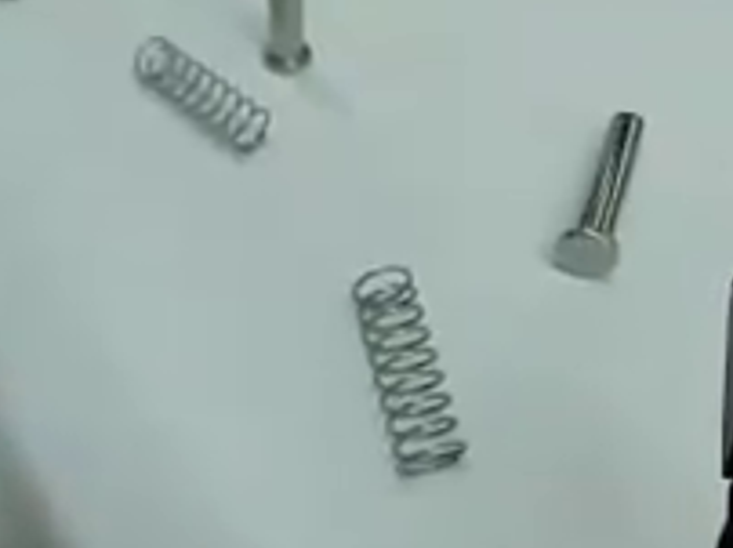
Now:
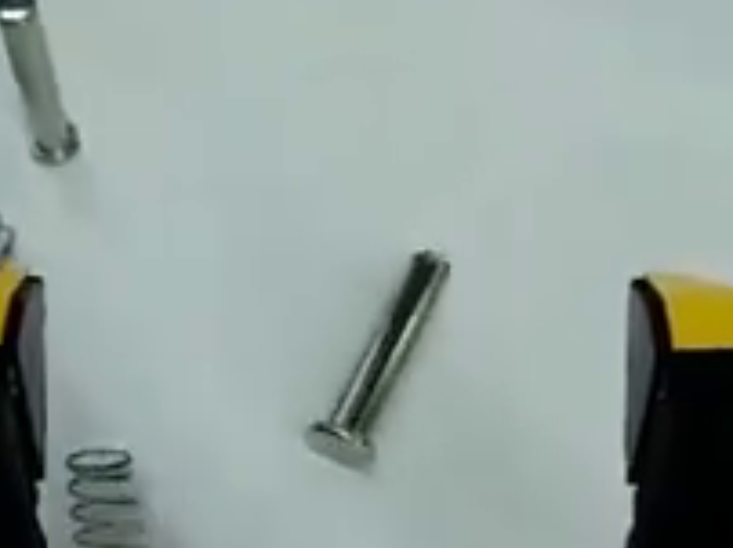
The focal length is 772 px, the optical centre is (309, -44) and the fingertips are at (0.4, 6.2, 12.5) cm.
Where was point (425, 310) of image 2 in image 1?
[632, 149]
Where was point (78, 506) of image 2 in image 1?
[373, 319]
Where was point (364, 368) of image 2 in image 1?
[602, 186]
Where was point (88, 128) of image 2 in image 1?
[313, 45]
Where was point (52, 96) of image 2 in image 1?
[297, 7]
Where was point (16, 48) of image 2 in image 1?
out of view
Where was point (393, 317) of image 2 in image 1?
[612, 153]
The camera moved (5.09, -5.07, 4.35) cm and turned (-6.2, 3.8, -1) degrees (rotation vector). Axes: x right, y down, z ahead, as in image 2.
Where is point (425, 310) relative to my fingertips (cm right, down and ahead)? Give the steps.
Match in image 1: (632, 149)
Lens distortion: significant, but it mostly cancels in the depth
Without the rotation = (632, 149) rotated by (6.2, -3.8, 1) degrees = (565, 64)
Disparity in y = 64 − 310 = -246 px
Pixels from centre = 64 − (-44) = 108 px
Depth = (focal length × move down − pixels from centre × move ahead) ÷ disparity = (772 × (-5.07) − 108 × 4.35) ÷ (-246) = (-3914.04 − 469.8) ÷ (-246) = -4383.84 ÷ (-246) = 17.8 cm
Right of the camera ≈ 2.9 cm
Down from the camera ≈ 8.9 cm
Offset = (right, down, depth) − fingertips = (2.9, 8.9, 17.8) − (0.4, 6.2, 12.5) = (2.5, 2.7, 5.3) cm
If I closed now, would that point be between the fingertips? no
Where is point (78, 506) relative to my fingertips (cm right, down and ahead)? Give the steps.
Match in image 1: (373, 319)
Lens distortion: too large to triangulate
Depth ≈ 13.5 cm
Right of the camera ≈ -5.2 cm
Down from the camera ≈ 12.4 cm
Offset = (right, down, depth) − fingertips = (-5.2, 12.4, 13.5) − (0.4, 6.2, 12.5) = (-5.6, 6.2, 1.0) cm
If I closed now, would that point be between the fingertips? no
